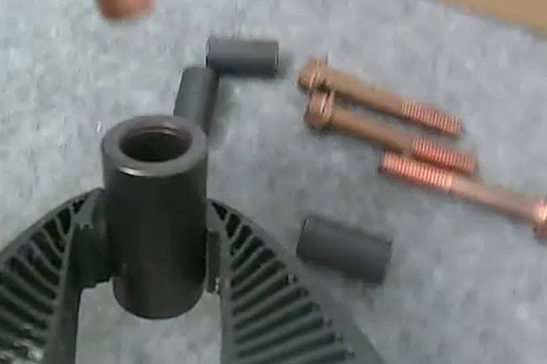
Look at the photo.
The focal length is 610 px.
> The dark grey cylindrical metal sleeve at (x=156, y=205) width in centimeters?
Maybe 1.9 centimetres.
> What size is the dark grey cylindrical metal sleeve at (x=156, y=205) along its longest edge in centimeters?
I'd say 4.1 centimetres.
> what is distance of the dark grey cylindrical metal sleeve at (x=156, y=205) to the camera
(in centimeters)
Somewhere near 11.0 centimetres.
